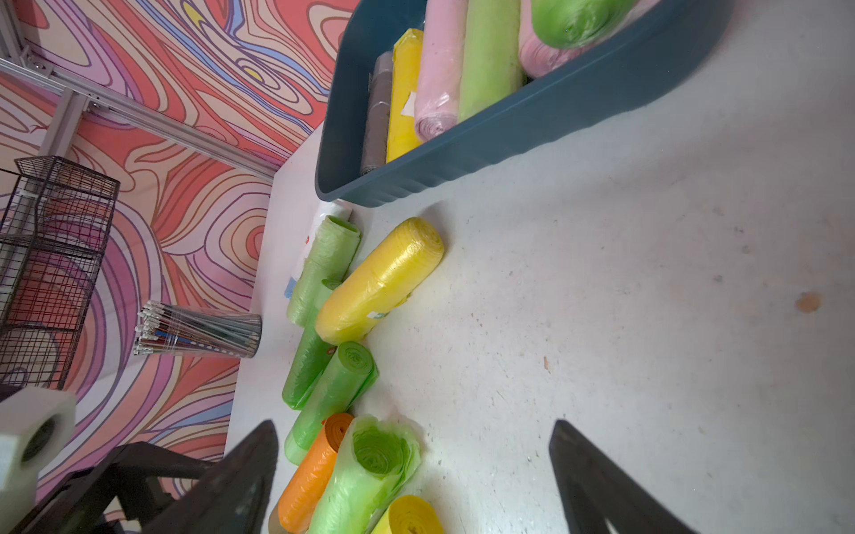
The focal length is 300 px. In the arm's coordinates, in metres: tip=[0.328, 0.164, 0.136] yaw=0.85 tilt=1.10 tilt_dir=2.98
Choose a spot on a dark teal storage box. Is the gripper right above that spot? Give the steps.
Dark teal storage box: at (616, 78)
Spot straight below the gripper: (568, 422)
Offset right in the picture ≈ 0.072 m
Offset up in the picture ≈ 0.143 m
Picture right, in the arm's axes = (cos(yaw), sin(yaw)) = (cos(0.85), sin(0.85)) = (0.660, 0.751)
Picture up, in the arm's axes = (-sin(yaw), cos(yaw)) = (-0.751, 0.660)
Move = offset right * picture right + offset up * picture up = 0.072 * (0.660, 0.751) + 0.143 * (-0.751, 0.660) = (-0.060, 0.148) m
Target = tip + move = (0.328, 0.164) + (-0.060, 0.148) = (0.268, 0.312) m
Length of the move = sqrt((-0.060)^2 + 0.148^2) = 0.160 m
Lined up (within 0.02 m)? 0.160 >= 0.02, so no
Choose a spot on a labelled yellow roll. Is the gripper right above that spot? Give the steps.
Labelled yellow roll: at (399, 264)
Spot straight below the gripper: (568, 422)
Offset right in the picture ≈ -0.105 m
Offset up in the picture ≈ 0.112 m
Picture right, in the arm's axes = (cos(yaw), sin(yaw)) = (cos(0.85), sin(0.85)) = (0.660, 0.751)
Picture up, in the arm's axes = (-sin(yaw), cos(yaw)) = (-0.751, 0.660)
Move = offset right * picture right + offset up * picture up = -0.105 * (0.660, 0.751) + 0.112 * (-0.751, 0.660) = (-0.153, -0.005) m
Target = tip + move = (0.328, 0.164) + (-0.153, -0.005) = (0.175, 0.159) m
Length of the move = sqrt((-0.153)^2 + (-0.005)^2) = 0.153 m
Lined up (within 0.02 m)? 0.153 >= 0.02, so no
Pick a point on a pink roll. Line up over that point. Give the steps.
Pink roll: at (437, 95)
Spot straight below the gripper: (568, 422)
Offset right in the picture ≈ -0.038 m
Offset up in the picture ≈ 0.226 m
Picture right, in the arm's axes = (cos(yaw), sin(yaw)) = (cos(0.85), sin(0.85)) = (0.660, 0.751)
Picture up, in the arm's axes = (-sin(yaw), cos(yaw)) = (-0.751, 0.660)
Move = offset right * picture right + offset up * picture up = -0.038 * (0.660, 0.751) + 0.226 * (-0.751, 0.660) = (-0.195, 0.121) m
Target = tip + move = (0.328, 0.164) + (-0.195, 0.121) = (0.133, 0.285) m
Length of the move = sqrt((-0.195)^2 + 0.121^2) = 0.229 m
Lined up already (within 0.02 m)? 0.229 >= 0.02, so no
